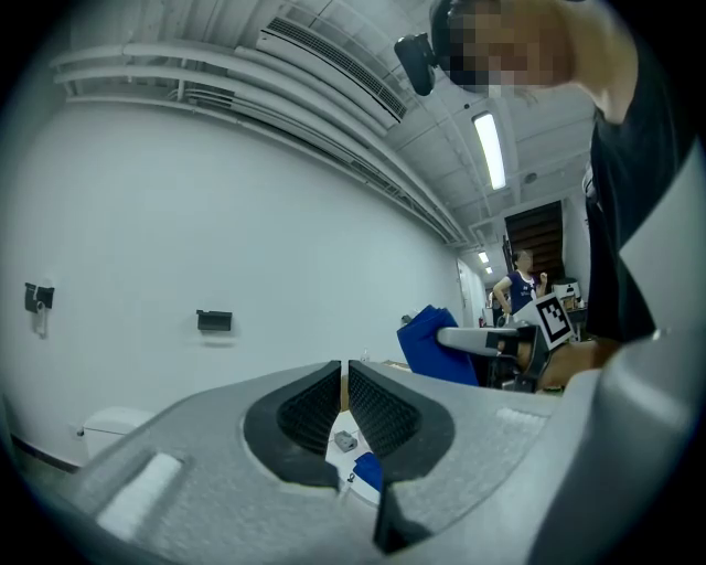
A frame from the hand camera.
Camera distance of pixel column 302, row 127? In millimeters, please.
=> Approx. 1132 millimeters.
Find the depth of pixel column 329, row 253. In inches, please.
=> Approx. 52.1 inches.
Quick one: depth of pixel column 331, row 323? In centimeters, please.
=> Approx. 120.1 centimeters.
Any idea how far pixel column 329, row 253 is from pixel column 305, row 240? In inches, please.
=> Approx. 8.8 inches.
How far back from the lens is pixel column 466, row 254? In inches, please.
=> Approx. 157.1 inches.
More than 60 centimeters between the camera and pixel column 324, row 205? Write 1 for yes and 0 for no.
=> 1
